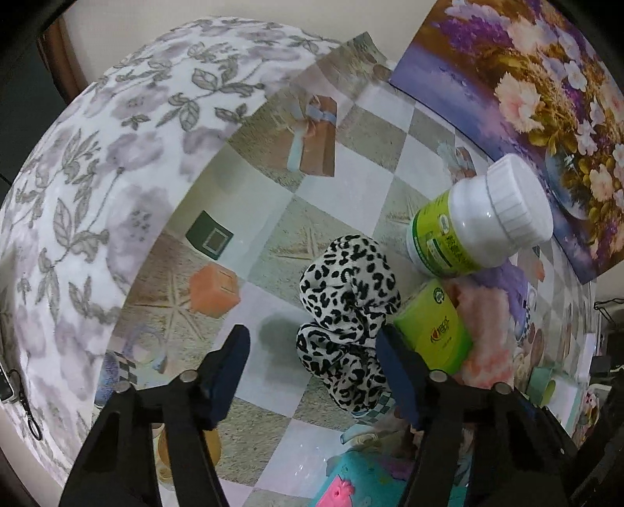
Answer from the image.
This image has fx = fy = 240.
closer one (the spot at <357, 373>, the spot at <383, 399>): the spot at <357, 373>
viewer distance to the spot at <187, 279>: 12.5 cm
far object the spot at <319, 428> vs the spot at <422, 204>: the spot at <422, 204>
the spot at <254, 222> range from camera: 14.6 cm
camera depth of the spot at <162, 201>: 14.4 cm
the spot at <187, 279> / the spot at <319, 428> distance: 12.5 cm
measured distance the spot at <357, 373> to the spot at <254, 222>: 10.7 cm
